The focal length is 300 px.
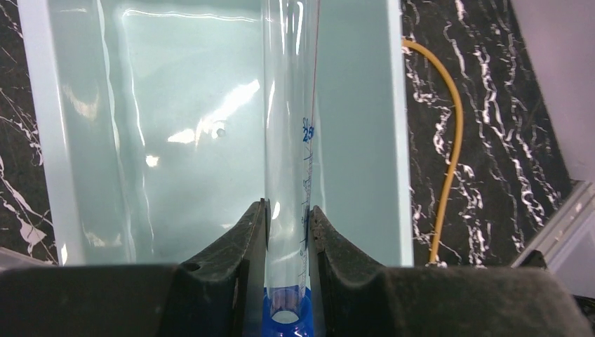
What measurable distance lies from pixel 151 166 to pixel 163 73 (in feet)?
0.29

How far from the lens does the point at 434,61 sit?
1.339 ft

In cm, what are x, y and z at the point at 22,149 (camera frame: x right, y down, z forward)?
(-22.3, -1.8, 24.7)

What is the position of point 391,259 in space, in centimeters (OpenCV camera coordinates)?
(7.5, 6.6, 22.8)

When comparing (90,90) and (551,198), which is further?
(551,198)

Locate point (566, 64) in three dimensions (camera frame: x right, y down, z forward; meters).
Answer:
(0.438, -0.171, 0.478)

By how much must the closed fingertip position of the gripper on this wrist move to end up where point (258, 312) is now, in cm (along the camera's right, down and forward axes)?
(-1.0, 3.4, -4.0)

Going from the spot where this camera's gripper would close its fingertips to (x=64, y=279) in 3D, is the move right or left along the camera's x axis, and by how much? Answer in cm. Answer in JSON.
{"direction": "left", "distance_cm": 2.2}

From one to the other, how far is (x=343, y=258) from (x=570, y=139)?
666 millimetres

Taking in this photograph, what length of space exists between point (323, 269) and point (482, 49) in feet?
1.66

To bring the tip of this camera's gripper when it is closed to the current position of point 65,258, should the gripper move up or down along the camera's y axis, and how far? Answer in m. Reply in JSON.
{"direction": "down", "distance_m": 0.023}

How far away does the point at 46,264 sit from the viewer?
25.8cm

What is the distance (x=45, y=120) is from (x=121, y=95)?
13.1 cm

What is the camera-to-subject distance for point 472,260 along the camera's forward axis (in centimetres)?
46.8

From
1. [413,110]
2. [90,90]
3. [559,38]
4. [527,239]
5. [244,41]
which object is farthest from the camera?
[527,239]

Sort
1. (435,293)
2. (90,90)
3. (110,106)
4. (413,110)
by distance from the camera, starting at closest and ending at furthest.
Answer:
(435,293), (90,90), (110,106), (413,110)

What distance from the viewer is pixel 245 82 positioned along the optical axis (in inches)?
12.27

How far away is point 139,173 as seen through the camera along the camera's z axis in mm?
275

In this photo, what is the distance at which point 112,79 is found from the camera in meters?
0.24

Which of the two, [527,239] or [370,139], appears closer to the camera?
[370,139]

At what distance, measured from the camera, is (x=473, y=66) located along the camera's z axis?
44.4 centimetres

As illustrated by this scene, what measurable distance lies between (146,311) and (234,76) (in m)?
0.30

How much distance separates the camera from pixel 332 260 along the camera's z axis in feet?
0.26

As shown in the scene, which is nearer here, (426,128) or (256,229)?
(256,229)

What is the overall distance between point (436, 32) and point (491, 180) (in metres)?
0.24

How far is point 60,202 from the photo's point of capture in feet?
0.46

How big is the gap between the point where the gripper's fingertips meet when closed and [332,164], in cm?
14.8
